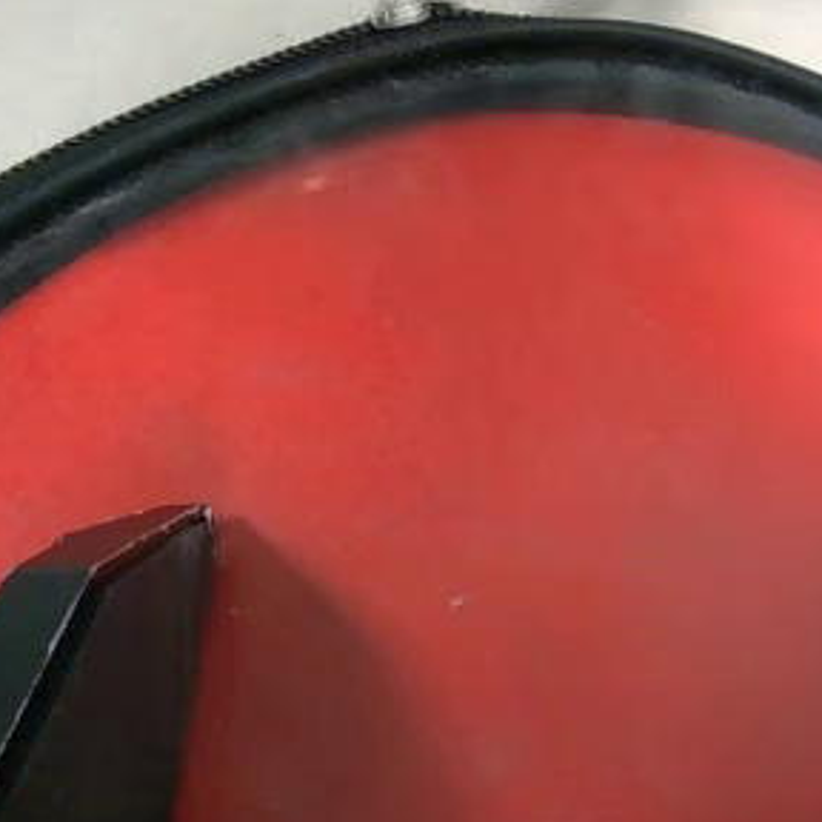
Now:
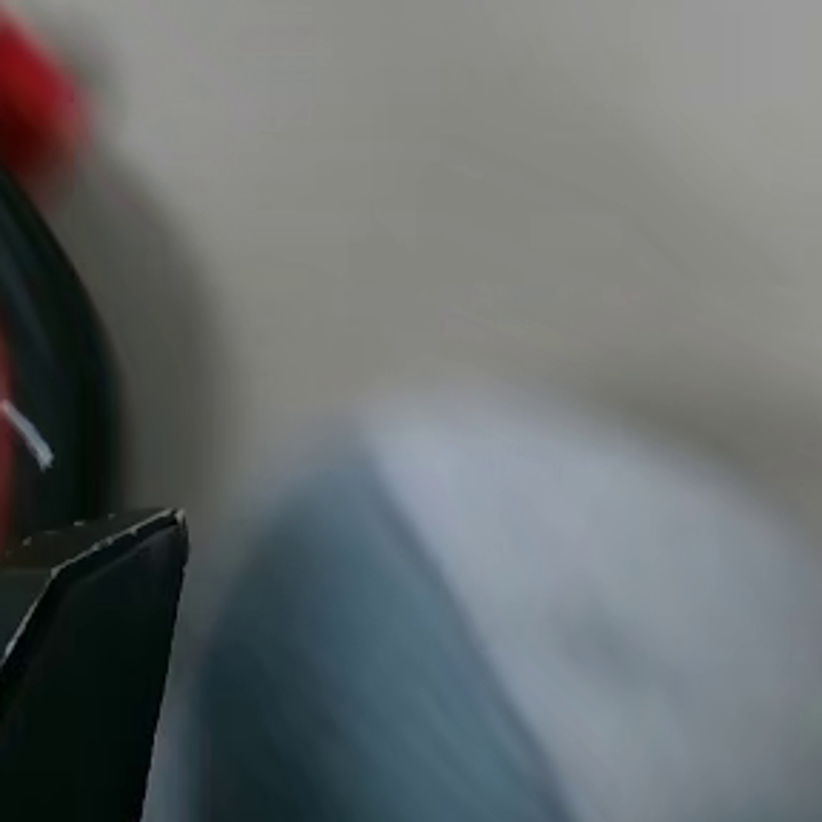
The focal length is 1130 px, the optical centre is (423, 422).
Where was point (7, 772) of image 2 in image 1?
on the gripper
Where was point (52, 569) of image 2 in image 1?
on the gripper
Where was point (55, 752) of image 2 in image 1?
on the gripper
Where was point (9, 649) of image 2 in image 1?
on the gripper
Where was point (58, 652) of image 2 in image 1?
on the gripper
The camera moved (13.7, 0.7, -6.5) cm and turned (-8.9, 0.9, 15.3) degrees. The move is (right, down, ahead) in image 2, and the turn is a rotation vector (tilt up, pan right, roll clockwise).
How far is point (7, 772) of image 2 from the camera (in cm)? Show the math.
Same point in image 1: it moves with the camera, so can't triangulate
Depth by eye ~ 6.5 cm
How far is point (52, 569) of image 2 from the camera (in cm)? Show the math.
Same point in image 1: it moves with the camera, so can't triangulate
Depth by eye ~ 7.9 cm
